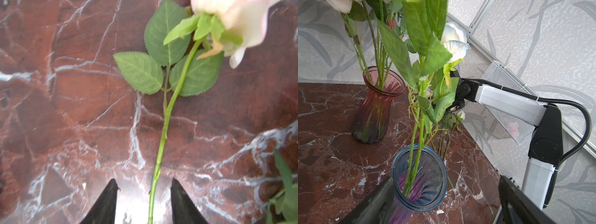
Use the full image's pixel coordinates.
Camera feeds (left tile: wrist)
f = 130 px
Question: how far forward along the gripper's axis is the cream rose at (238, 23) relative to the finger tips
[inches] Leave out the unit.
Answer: 1.7

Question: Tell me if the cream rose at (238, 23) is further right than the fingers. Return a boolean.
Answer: true

